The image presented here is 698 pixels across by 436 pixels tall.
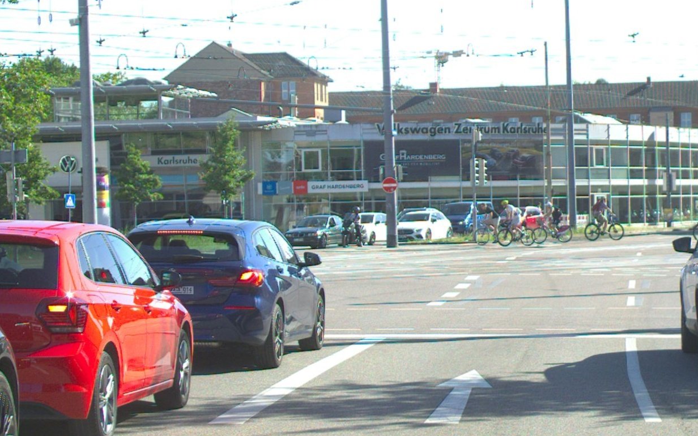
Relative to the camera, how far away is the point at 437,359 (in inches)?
792

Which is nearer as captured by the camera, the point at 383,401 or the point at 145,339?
the point at 145,339

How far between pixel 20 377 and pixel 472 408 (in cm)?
602

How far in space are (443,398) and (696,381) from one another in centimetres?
293

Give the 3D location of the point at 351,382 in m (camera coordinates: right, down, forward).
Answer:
(0.02, 1.45, 17.16)

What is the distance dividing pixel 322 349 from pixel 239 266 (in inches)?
125

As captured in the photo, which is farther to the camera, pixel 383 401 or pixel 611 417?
pixel 383 401

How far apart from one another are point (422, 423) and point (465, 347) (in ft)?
26.7

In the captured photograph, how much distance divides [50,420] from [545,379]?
6.89 m

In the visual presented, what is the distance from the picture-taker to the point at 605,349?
21675 millimetres

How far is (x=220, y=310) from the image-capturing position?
18250 mm

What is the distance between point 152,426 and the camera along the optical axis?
1396 cm

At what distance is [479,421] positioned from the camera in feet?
45.8

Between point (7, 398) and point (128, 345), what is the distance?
329cm

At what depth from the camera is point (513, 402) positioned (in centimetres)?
1540

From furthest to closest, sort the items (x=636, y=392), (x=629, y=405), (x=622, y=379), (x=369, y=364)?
(x=369, y=364) > (x=622, y=379) > (x=636, y=392) > (x=629, y=405)

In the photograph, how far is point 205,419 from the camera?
14.2 m

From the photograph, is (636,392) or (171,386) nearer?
(171,386)

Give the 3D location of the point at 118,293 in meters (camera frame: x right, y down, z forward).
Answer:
(-1.49, 0.48, 12.63)

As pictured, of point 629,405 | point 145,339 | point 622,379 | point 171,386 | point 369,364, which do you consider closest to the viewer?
point 145,339

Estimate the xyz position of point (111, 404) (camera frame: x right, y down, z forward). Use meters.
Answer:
(-1.46, 1.14, 12.01)

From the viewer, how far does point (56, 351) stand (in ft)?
38.9

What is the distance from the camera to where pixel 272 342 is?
18334 millimetres
